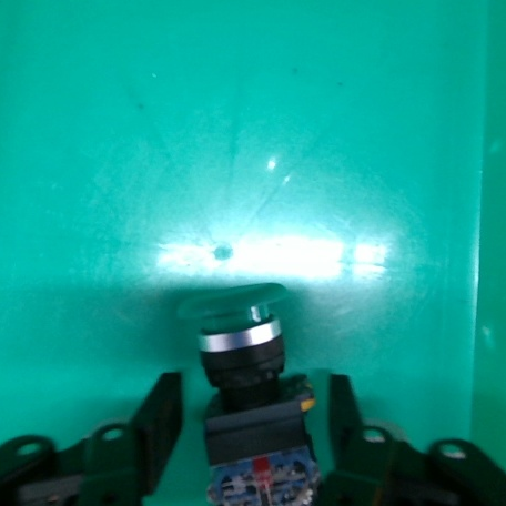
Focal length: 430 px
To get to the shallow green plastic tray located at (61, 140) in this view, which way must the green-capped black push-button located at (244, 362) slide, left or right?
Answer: left
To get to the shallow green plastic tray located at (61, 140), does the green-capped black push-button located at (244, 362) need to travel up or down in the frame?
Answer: up
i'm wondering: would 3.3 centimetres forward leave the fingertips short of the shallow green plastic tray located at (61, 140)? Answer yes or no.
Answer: no
